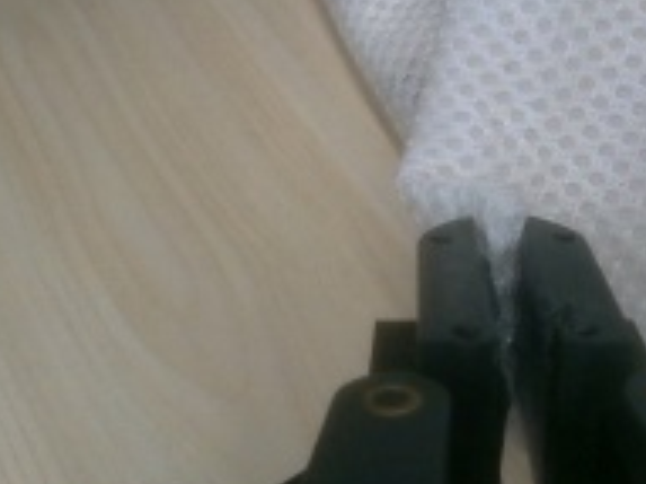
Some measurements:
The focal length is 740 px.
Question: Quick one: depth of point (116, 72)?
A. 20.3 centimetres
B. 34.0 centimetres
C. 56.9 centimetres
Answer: A

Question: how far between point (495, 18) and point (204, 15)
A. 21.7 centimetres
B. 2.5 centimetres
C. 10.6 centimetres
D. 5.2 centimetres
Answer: C

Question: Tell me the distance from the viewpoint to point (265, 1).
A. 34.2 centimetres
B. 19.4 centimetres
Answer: B

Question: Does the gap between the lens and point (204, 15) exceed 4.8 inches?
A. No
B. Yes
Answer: B

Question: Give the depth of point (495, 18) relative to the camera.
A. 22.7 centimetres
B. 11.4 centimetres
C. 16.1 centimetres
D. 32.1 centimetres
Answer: B

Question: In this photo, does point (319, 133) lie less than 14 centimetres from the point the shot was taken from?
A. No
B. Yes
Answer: A

